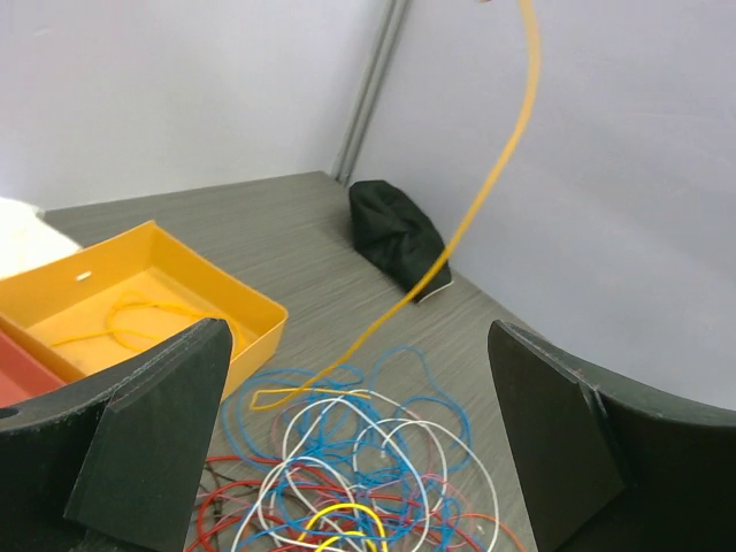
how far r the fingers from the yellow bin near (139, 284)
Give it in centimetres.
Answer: The fingertips are 44.7 cm from the yellow bin near (139, 284).
